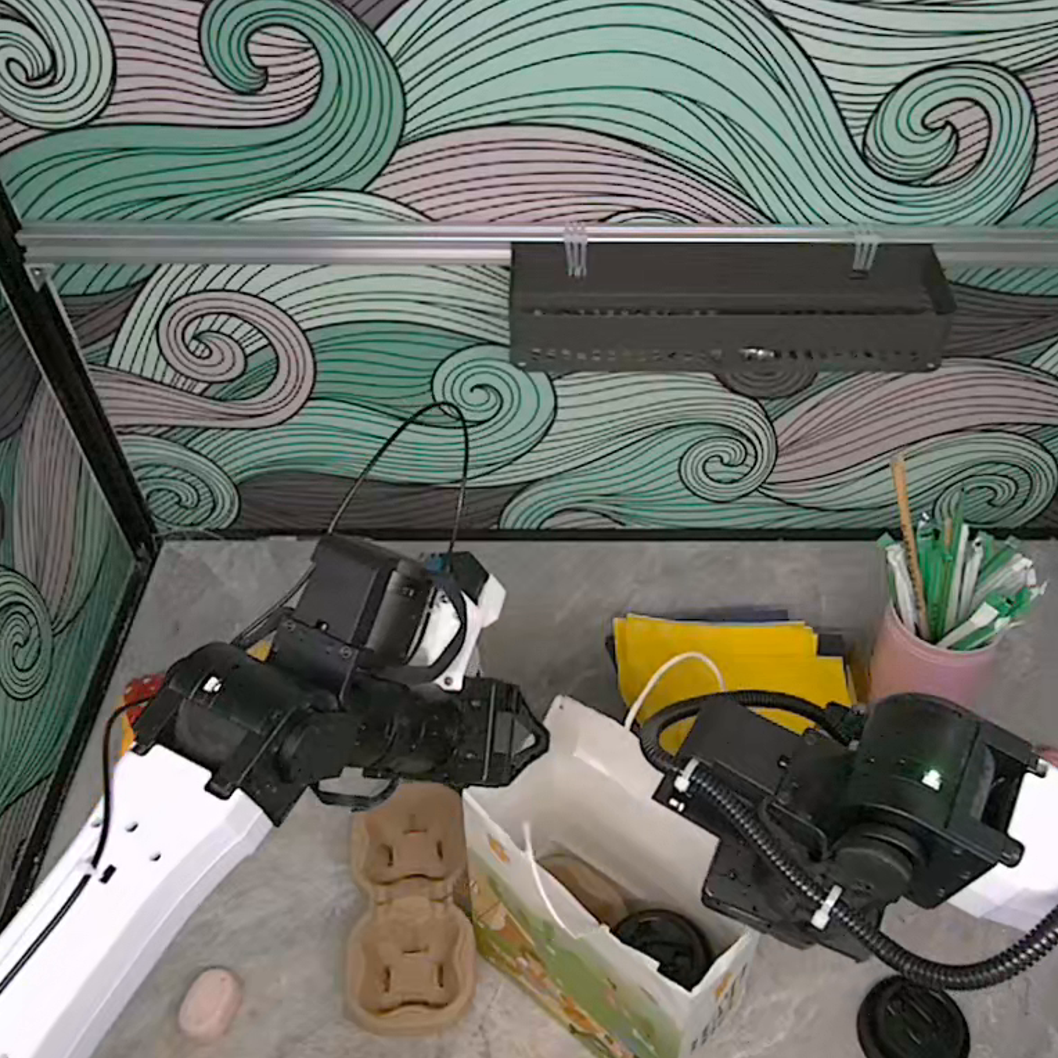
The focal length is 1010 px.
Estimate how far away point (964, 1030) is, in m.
0.841
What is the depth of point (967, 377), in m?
1.101
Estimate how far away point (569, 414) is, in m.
1.136
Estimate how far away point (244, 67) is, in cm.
86.1
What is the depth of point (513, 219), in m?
0.969
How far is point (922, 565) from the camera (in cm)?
95.7
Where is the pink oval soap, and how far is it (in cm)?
(209, 1001), 84.8 cm
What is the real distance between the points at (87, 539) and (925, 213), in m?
0.966
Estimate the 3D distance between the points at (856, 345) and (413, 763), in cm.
59.6
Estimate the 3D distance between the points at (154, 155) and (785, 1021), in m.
0.954
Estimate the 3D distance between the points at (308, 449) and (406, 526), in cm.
15.1
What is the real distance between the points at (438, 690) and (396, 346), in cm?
59.2
